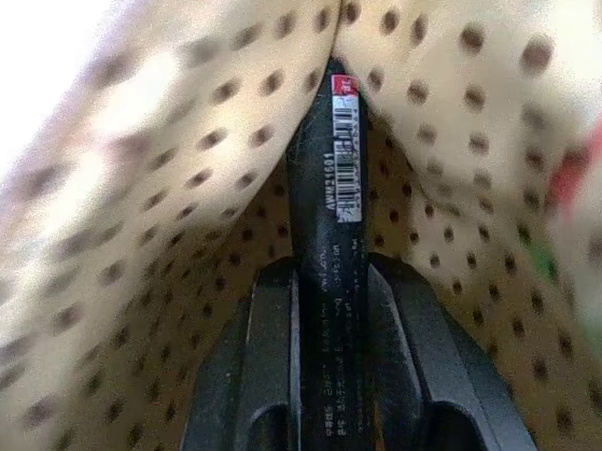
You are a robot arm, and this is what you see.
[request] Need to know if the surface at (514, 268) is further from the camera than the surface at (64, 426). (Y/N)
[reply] Y.
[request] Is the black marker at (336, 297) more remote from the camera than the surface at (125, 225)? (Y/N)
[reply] Y.
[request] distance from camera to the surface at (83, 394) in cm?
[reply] Approx. 7.2cm.
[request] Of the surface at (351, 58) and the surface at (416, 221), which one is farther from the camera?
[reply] The surface at (416, 221).
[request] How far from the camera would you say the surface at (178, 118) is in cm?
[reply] Approx. 6.2cm.
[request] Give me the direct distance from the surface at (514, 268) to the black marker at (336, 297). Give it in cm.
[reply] Approx. 4.0cm.
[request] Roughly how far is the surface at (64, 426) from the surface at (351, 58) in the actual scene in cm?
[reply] Approx. 8.3cm.
